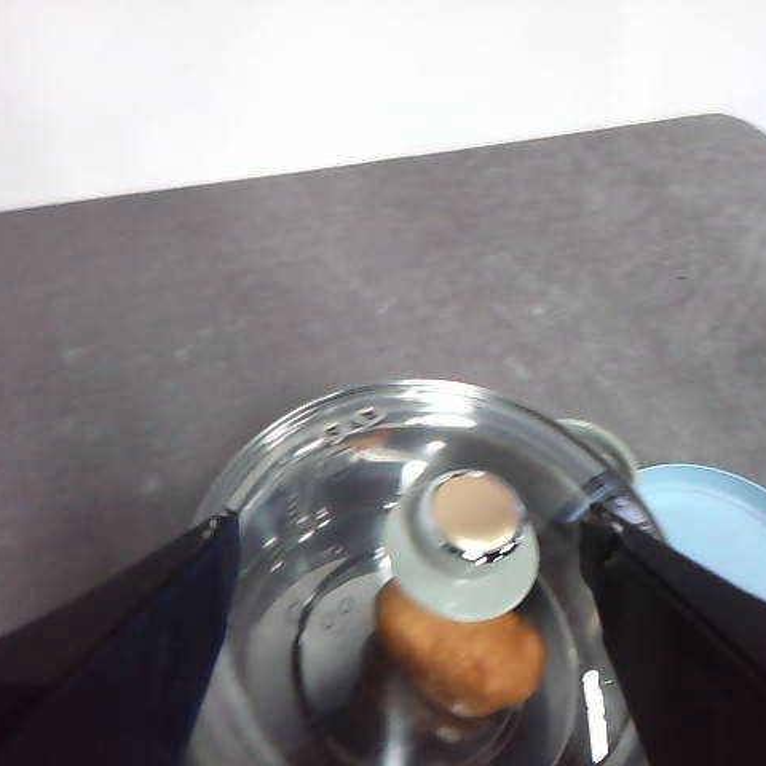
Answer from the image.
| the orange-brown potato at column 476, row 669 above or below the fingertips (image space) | below |
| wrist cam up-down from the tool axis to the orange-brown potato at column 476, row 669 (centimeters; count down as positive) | +17.9 |
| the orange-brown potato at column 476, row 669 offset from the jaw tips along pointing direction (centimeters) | 16.4 |
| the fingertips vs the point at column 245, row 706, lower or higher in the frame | higher |
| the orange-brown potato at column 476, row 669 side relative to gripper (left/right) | right |
